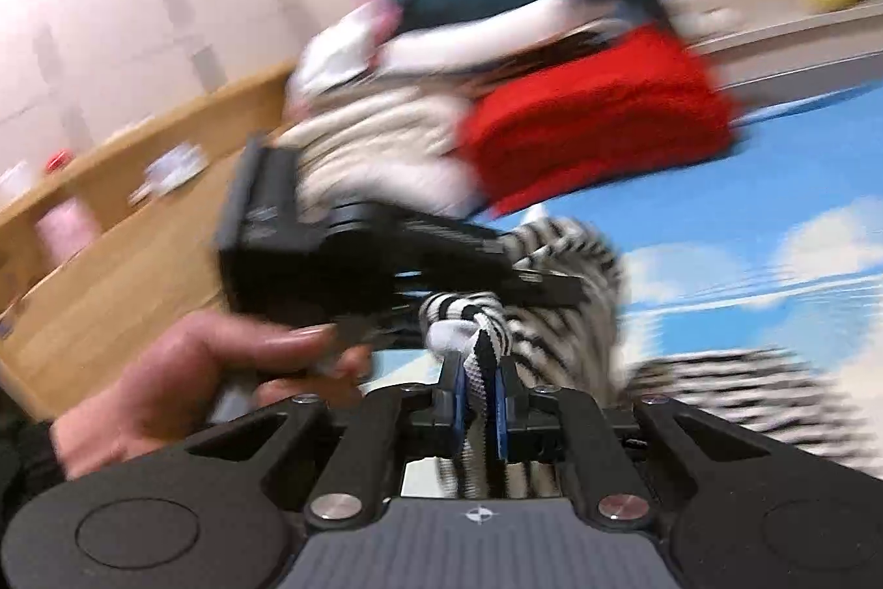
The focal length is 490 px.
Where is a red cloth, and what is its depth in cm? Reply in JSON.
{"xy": [635, 107], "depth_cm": 84.2}
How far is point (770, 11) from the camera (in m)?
1.186
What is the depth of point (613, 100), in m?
0.852
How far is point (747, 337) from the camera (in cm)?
44.6
